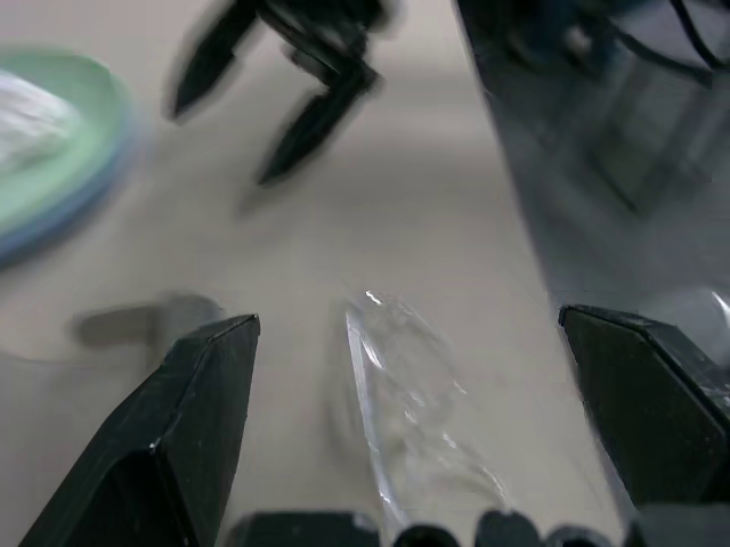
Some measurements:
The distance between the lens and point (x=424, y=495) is 161 millimeters.
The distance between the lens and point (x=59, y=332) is 189 millimeters.
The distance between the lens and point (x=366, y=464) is 166 millimeters.
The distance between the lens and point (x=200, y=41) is 227 millimeters.
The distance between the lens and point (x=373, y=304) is 207 millimeters.
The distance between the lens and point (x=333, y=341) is 195 millimeters.
